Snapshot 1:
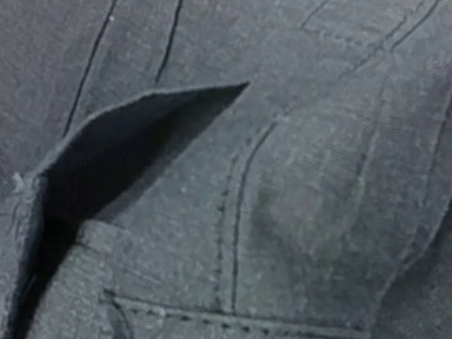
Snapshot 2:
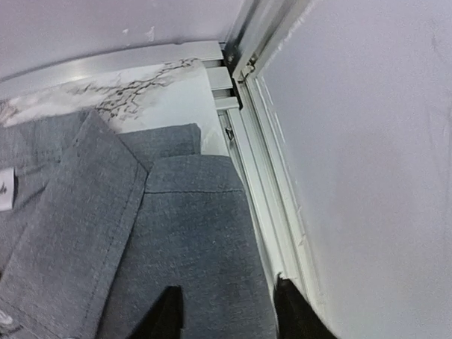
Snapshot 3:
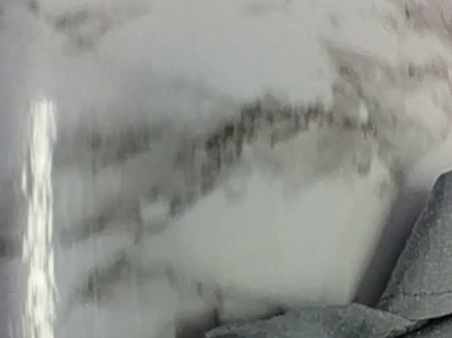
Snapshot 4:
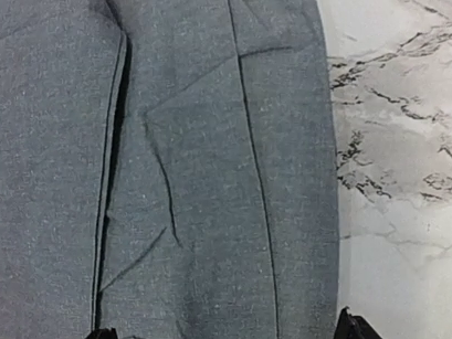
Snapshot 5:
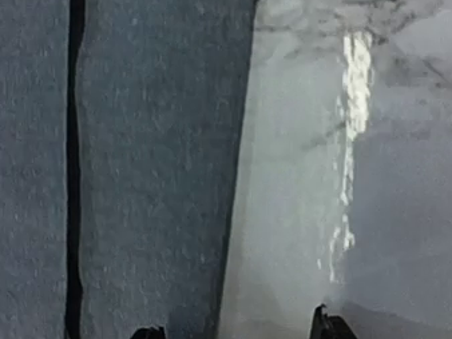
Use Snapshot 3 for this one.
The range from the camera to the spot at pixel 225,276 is 96 mm.
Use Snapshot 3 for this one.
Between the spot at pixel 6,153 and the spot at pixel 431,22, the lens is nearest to the spot at pixel 6,153.
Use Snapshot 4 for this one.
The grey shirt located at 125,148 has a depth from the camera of 158 mm.
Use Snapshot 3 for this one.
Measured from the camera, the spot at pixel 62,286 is 79 mm away.
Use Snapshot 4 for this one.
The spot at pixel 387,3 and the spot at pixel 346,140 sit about 67 mm from each other.
